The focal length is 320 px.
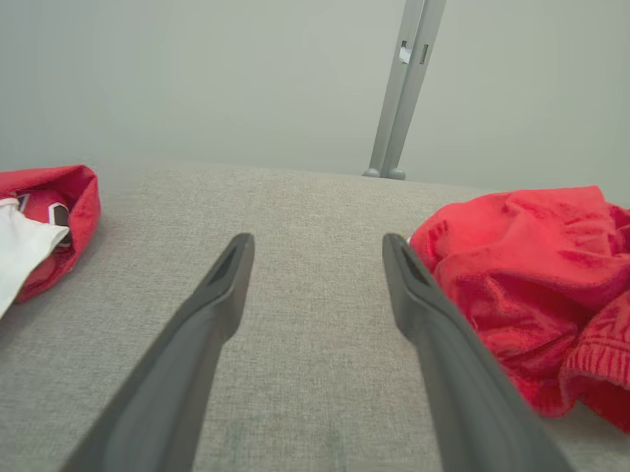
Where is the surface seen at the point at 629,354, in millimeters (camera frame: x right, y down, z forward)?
(129, 49, 130)

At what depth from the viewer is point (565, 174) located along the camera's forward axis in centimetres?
76.5

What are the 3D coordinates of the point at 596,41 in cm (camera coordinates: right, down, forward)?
(54.6, -37.8, 59.5)

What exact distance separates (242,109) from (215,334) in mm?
644

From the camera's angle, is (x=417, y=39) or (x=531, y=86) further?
(x=531, y=86)

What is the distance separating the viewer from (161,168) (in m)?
0.363

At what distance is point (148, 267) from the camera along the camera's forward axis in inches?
9.13

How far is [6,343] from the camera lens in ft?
0.577

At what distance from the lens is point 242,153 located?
698 millimetres

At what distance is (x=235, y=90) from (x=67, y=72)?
0.322 m

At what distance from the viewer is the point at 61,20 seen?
0.530 meters

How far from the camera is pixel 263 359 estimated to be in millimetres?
187

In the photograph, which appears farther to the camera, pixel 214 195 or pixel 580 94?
pixel 580 94

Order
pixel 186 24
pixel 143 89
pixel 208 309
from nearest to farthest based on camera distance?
pixel 208 309
pixel 186 24
pixel 143 89

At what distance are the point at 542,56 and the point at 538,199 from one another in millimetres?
579

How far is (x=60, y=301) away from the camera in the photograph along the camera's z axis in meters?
0.201

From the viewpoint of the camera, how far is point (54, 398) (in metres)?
0.158

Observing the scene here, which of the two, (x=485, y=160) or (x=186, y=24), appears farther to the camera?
(x=485, y=160)

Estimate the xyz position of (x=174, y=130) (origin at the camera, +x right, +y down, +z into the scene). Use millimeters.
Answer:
(-295, -222, 661)

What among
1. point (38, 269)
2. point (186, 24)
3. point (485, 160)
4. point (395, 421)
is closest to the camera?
point (395, 421)

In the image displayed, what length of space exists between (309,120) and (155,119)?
31.7cm

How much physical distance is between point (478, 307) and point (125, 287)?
0.221 metres

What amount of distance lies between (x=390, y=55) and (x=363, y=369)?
0.597 meters
